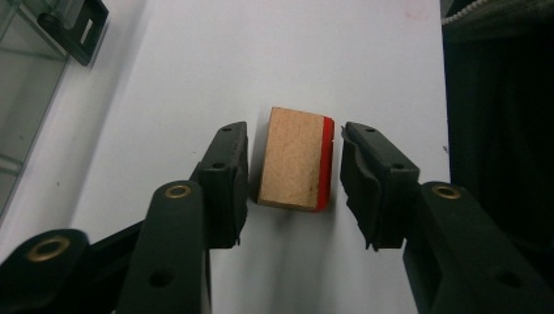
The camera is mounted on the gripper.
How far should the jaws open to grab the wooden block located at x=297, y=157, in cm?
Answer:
2.5 centimeters wide.
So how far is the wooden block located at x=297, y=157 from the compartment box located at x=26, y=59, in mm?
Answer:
Somewhere around 98 millimeters.
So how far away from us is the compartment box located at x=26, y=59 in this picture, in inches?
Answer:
Roughly 3.7 inches from the viewpoint.
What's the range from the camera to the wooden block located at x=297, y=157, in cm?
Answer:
Depth: 10.3 centimeters.
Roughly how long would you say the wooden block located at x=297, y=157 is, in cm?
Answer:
Looks like 3.7 centimeters.
